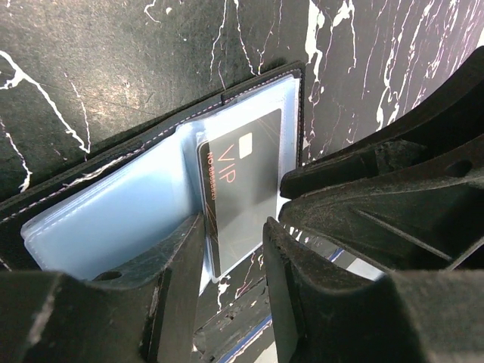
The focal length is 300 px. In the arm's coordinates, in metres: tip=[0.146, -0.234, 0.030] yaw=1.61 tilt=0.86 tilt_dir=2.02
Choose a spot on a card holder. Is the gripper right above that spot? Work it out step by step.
Card holder: at (113, 206)
Going straight down, the gripper lands at: (226, 217)
Offset right in the image ≈ -0.051 m
Offset up in the image ≈ 0.029 m
Image right, in the arm's axes = (cos(yaw), sin(yaw)) = (cos(1.61), sin(1.61)) = (-0.039, 0.999)
Image up, in the arm's axes = (-sin(yaw), cos(yaw)) = (-0.999, -0.039)
Move = offset right × image right + offset up × image up = -0.051 × (-0.039, 0.999) + 0.029 × (-0.999, -0.039) = (-0.027, -0.052) m
New position = tip + move = (0.146, -0.234) + (-0.027, -0.052) = (0.119, -0.286) m
Distance to move = √((-0.027)² + (-0.052)²) = 0.059 m
Lined up (within 0.02 m)? 0.059 ≥ 0.02, so no
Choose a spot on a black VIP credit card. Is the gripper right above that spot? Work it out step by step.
Black VIP credit card: at (239, 162)
Going straight down, the gripper lands at: (226, 217)
Offset right in the image ≈ 0.009 m
Offset up in the image ≈ 0.028 m
Image right, in the arm's axes = (cos(yaw), sin(yaw)) = (cos(1.61), sin(1.61)) = (-0.039, 0.999)
Image up, in the arm's axes = (-sin(yaw), cos(yaw)) = (-0.999, -0.039)
Move = offset right × image right + offset up × image up = 0.009 × (-0.039, 0.999) + 0.028 × (-0.999, -0.039) = (-0.028, 0.008) m
New position = tip + move = (0.146, -0.234) + (-0.028, 0.008) = (0.118, -0.226) m
Distance to move = √((-0.028)² + 0.008²) = 0.029 m
Lined up (within 0.02 m)? 0.029 ≥ 0.02, so no
